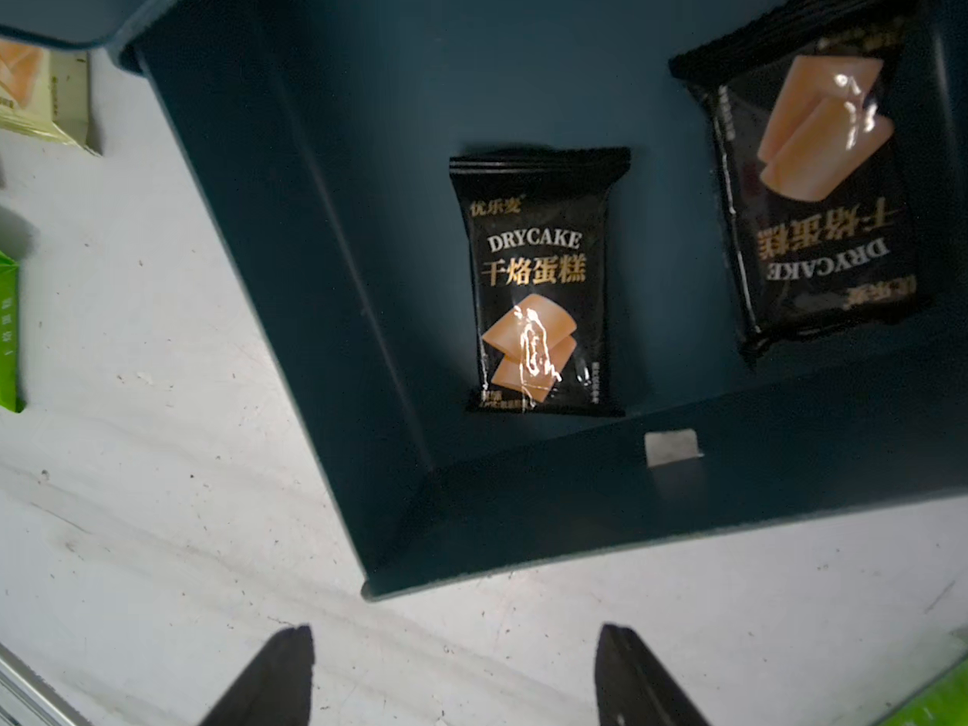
[request] Which side edge of the frame is the pale yellow cookie packet @ (23, 82) closest to: right or left?
[reply] left
[request] With pixel rows counted downward from the top edge, which has the smaller row number, the pale yellow cookie packet @ (23, 82) or the black packet @ (532, 195)?
[reply] the pale yellow cookie packet
[request] If the image is cropped to the columns between its left edge and the pale yellow cookie packet @ (23, 82)'s center, is the black packet @ (532, 195)'s center inside the crop?
[reply] no
